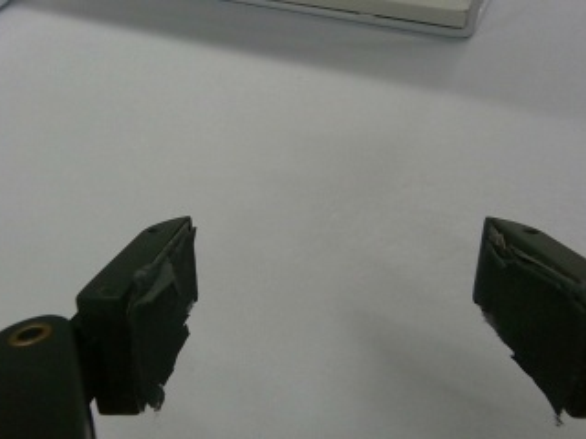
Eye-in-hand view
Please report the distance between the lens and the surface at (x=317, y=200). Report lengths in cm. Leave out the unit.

17.8

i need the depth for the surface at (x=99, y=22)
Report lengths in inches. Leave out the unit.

11.4

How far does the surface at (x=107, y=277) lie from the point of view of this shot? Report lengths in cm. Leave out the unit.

7.1

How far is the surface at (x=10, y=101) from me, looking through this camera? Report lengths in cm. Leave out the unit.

25.7

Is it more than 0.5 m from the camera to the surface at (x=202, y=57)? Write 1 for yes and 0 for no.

0

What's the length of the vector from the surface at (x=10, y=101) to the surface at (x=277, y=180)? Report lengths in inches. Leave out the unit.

7.7

